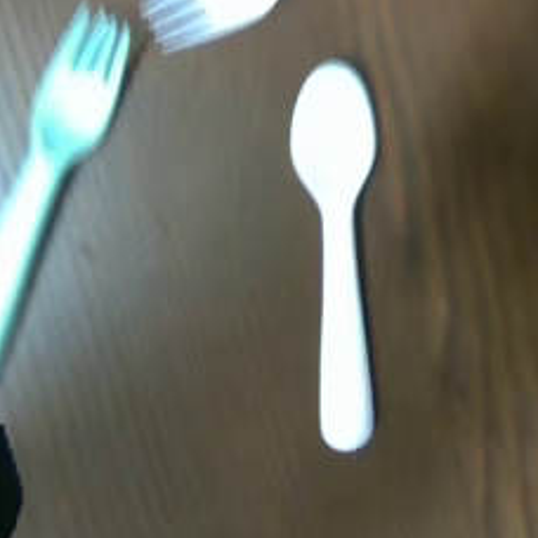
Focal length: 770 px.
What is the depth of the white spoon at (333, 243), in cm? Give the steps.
Physical size ≈ 16.0 cm
Endpoints: (333, 62), (333, 447)
Size in pixels = 447 − 62 = 385 px
Depth = focal length × physical size / size in pixels = 770 × 16.0 / 385 = 32.0 cm
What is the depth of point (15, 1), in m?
0.283
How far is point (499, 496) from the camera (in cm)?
34.7
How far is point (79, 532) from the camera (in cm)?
31.1
